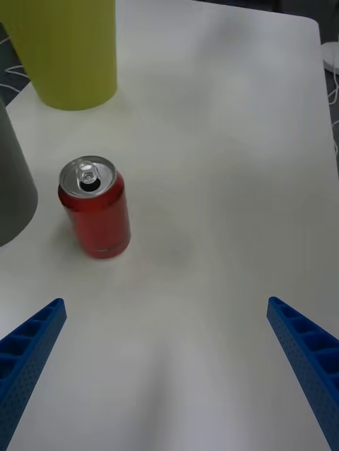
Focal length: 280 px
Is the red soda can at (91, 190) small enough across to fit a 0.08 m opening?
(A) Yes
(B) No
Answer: (A) Yes
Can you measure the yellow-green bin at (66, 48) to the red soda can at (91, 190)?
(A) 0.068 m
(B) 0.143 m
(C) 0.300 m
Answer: (C) 0.300 m
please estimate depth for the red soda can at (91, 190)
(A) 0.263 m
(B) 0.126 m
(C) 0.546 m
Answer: (A) 0.263 m
